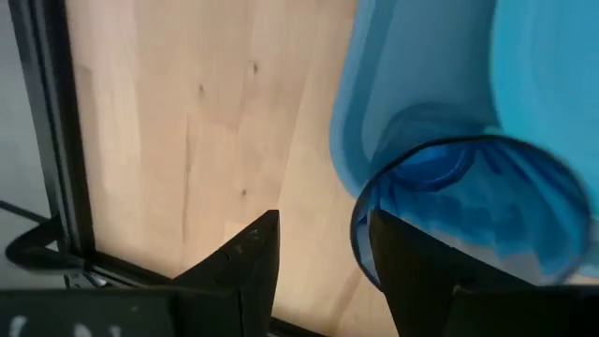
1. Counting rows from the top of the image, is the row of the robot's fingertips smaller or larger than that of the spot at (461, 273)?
smaller
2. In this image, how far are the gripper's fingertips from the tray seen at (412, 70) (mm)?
about 139 millimeters
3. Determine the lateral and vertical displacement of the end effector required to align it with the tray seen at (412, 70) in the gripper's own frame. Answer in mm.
right by 62 millimeters, up by 50 millimeters
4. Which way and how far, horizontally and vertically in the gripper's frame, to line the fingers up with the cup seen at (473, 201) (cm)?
right by 11.3 centimeters, down by 4.0 centimeters
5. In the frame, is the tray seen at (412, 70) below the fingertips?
no
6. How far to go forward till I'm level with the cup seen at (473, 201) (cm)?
about 10.2 centimeters
